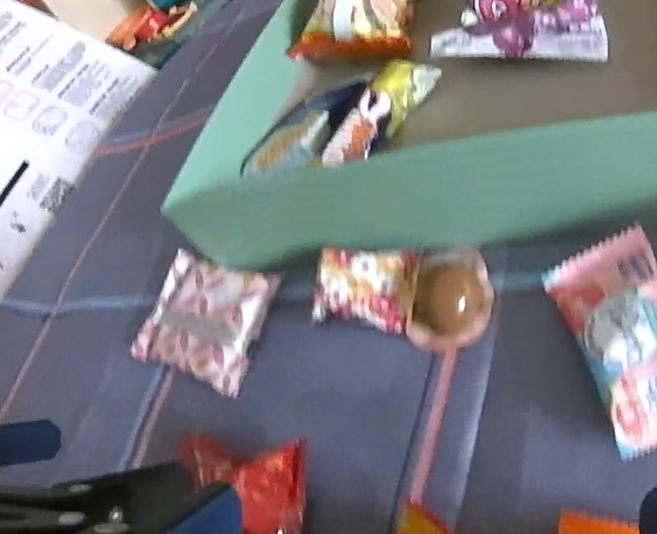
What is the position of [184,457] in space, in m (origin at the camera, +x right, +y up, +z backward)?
(-0.069, -0.085, -0.271)

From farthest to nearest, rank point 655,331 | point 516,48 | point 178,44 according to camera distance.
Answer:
point 178,44 → point 516,48 → point 655,331

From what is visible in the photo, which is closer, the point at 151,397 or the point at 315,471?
the point at 315,471

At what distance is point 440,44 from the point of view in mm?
303

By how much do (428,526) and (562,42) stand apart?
0.749 feet

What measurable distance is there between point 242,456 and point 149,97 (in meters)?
0.43

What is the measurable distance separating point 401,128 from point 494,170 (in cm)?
11.9

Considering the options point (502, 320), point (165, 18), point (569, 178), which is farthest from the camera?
point (165, 18)

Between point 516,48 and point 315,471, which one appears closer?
point 315,471

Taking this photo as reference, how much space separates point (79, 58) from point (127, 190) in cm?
34.6

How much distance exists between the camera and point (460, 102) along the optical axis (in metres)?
0.31

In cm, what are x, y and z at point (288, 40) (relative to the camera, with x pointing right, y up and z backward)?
(-3.0, 14.9, -39.0)

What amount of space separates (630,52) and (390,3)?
14.8 cm

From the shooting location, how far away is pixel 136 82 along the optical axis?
0.73 m

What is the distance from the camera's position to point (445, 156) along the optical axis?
215mm

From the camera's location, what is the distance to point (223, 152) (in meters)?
0.34

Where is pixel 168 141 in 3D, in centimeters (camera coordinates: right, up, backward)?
(-13.1, 10.2, -48.5)

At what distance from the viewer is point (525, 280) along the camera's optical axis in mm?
230

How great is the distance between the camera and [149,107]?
1.851 feet

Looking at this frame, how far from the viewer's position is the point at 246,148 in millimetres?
350

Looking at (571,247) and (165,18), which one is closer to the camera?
(571,247)

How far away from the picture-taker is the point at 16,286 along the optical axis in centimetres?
48.7

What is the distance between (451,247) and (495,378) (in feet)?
0.21
